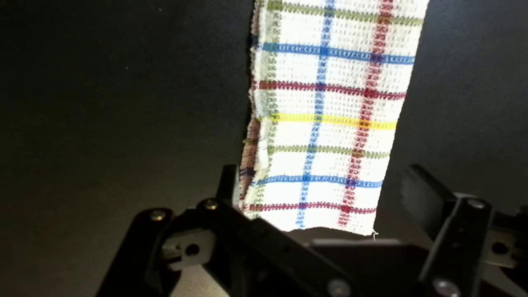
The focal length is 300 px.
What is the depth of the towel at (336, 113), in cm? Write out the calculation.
Real size ≈ 13.0 cm
Opposite edges: (252, 107), (397, 118)
Size in the image = √((397 − 252)² + (118 − 107)²) = 145 px
Depth = focal length × real size ÷ size in the image = 300 × 13.0 ÷ 145 = 26.9 cm
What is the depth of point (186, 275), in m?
0.295
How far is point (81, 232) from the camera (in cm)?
26.0
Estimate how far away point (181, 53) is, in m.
0.231
